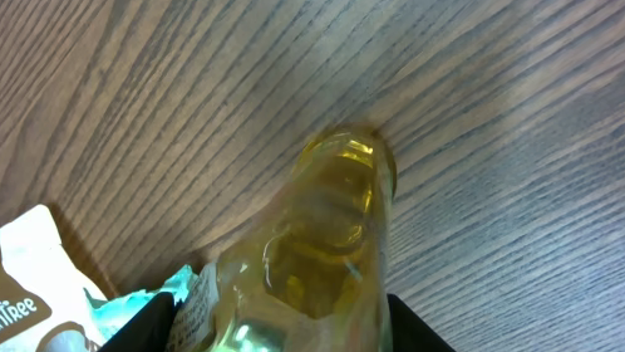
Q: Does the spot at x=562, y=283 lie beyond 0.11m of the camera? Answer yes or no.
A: yes
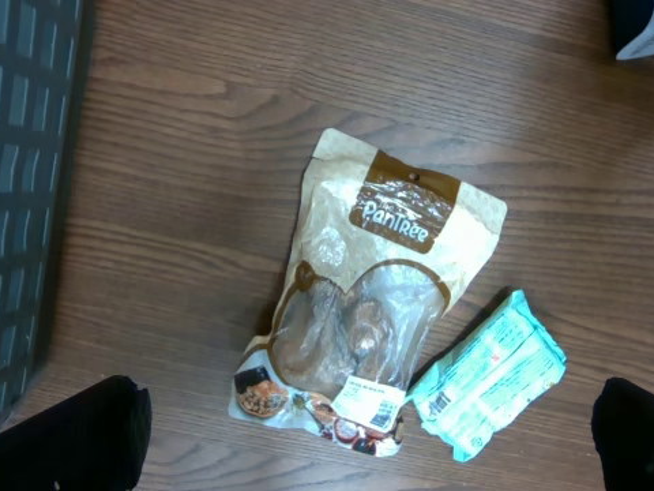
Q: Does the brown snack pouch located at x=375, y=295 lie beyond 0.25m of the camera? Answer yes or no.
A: yes
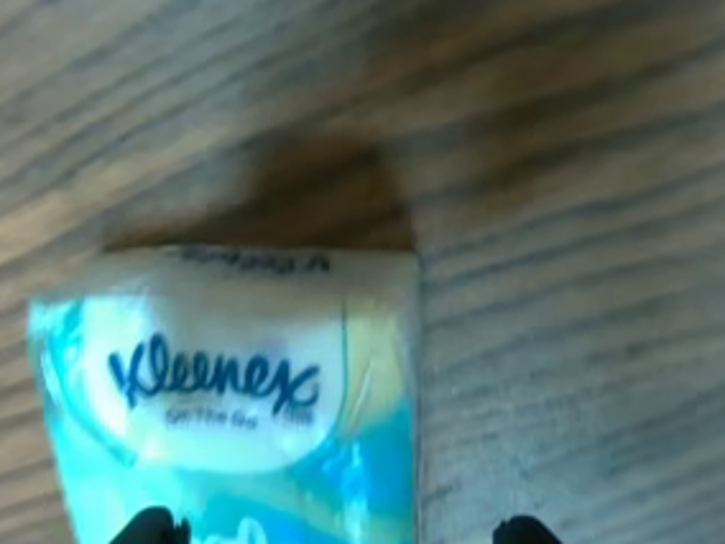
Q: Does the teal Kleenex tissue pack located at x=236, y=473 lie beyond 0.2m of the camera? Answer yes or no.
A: no
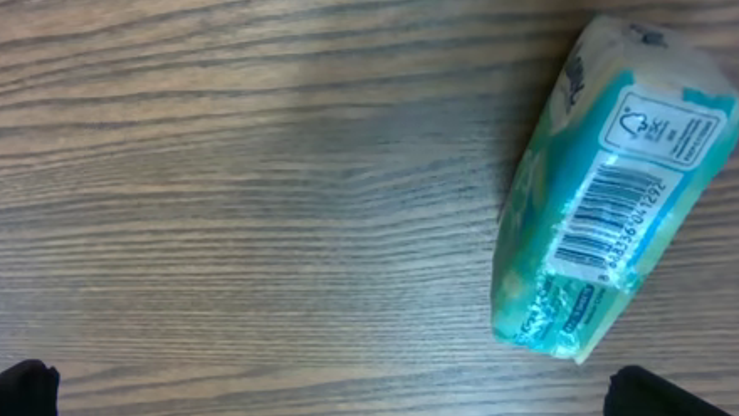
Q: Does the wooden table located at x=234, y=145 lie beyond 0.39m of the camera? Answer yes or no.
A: no
